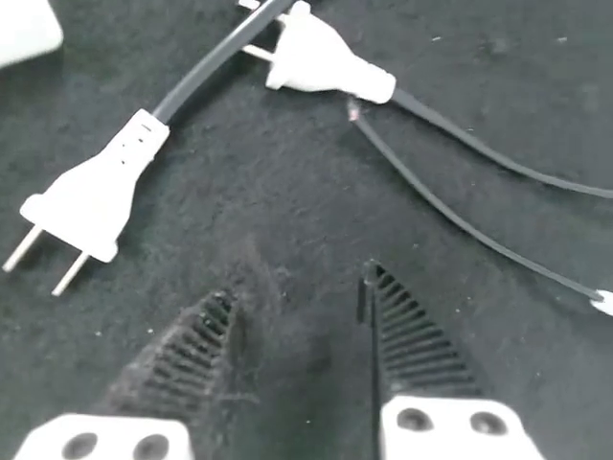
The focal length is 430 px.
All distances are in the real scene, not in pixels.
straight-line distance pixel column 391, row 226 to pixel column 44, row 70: 0.112m
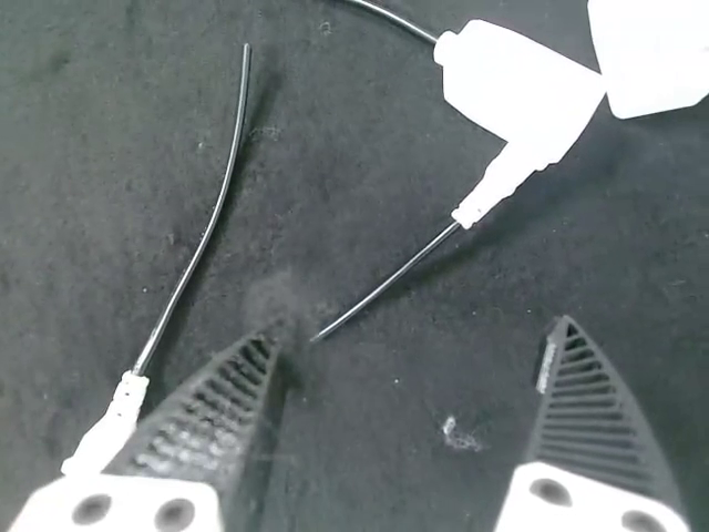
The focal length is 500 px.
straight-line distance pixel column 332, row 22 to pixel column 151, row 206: 0.099m
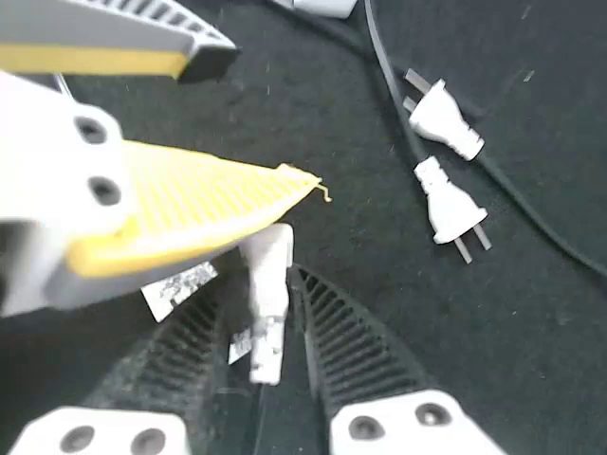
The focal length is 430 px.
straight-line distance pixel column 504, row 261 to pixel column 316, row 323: 0.152m
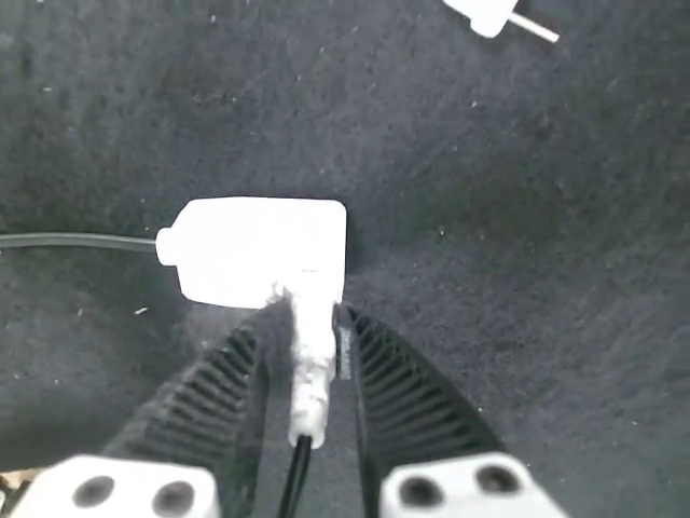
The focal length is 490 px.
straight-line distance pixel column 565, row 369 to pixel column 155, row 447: 0.149m
